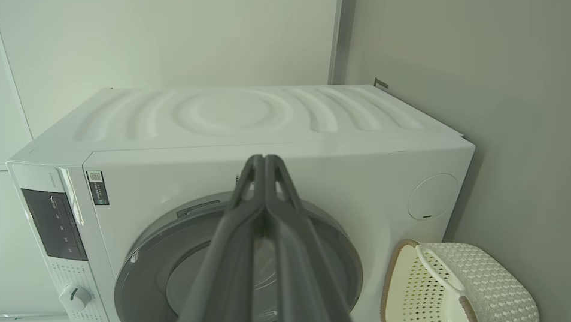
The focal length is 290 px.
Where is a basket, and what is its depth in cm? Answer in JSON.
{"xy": [473, 304], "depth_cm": 46.1}
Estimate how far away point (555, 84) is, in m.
0.41
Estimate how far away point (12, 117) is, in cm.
101.7
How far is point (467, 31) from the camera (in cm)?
56.3
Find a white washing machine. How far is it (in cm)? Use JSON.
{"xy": [125, 175], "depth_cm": 48.3}
